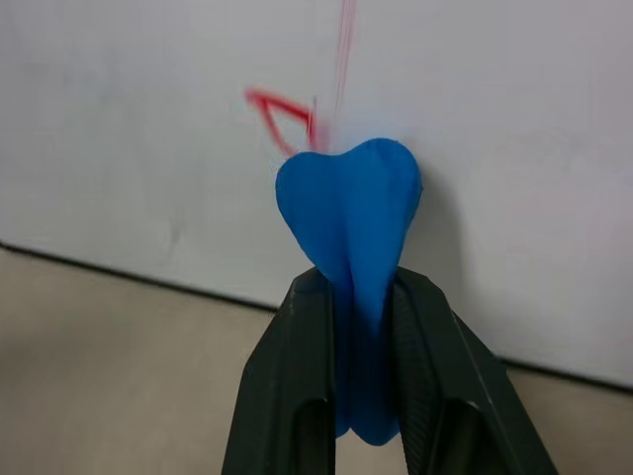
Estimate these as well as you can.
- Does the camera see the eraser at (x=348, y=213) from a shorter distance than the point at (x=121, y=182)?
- Yes.
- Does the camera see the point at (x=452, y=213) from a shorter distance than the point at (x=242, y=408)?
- No.
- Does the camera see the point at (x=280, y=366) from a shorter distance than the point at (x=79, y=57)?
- Yes.
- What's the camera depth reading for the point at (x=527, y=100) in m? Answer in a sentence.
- As far as I can tell, the point at (x=527, y=100) is 0.093 m from the camera.
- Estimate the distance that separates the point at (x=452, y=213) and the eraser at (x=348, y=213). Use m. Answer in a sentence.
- From the point at (x=452, y=213) to the eraser at (x=348, y=213) it is 0.035 m.
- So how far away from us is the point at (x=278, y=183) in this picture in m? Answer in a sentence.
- As far as I can tell, the point at (x=278, y=183) is 0.093 m from the camera.
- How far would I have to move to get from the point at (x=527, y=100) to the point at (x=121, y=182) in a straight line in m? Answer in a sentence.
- Measured point to point, the point at (x=527, y=100) and the point at (x=121, y=182) are 0.127 m apart.
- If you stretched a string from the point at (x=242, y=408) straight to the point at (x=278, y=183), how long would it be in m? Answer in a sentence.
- The point at (x=278, y=183) lies at a distance from the point at (x=242, y=408) of about 0.051 m.
